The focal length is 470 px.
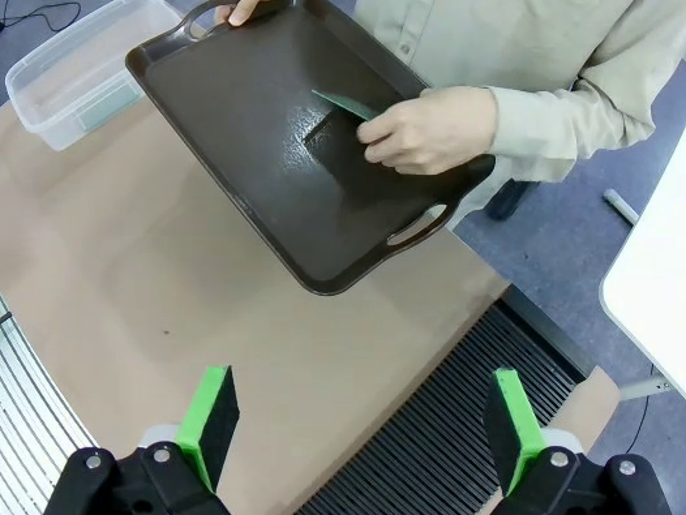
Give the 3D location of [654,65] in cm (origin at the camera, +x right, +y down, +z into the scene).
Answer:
(36.8, -22.6, 43.4)

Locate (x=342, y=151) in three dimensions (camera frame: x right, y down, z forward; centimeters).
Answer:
(-0.1, -12.6, 54.9)

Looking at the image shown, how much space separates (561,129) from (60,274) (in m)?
0.725

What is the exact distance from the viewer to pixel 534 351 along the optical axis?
63.3 centimetres

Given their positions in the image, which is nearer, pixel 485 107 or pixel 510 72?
pixel 485 107

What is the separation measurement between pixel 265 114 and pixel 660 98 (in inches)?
100.41

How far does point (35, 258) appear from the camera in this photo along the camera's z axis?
2.103 feet

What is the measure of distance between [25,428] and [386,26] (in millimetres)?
895

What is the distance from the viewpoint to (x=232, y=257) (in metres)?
0.671

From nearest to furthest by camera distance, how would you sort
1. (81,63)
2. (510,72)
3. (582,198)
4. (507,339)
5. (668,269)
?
1. (510,72)
2. (507,339)
3. (668,269)
4. (81,63)
5. (582,198)

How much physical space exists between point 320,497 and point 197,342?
26.6 centimetres

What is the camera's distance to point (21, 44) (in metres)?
1.824

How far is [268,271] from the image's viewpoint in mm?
668

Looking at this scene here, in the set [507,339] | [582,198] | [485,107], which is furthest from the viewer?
[582,198]

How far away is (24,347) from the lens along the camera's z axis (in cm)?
70.8

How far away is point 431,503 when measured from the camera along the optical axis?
549 mm

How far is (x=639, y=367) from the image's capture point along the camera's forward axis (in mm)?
1534

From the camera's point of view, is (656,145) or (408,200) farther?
(656,145)

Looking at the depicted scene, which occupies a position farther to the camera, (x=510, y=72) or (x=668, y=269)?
(x=668, y=269)

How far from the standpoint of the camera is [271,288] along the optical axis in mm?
660

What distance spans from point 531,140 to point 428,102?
0.123m

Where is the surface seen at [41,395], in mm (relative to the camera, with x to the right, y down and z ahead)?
(-538, 248, 689)

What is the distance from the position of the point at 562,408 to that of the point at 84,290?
0.738 metres
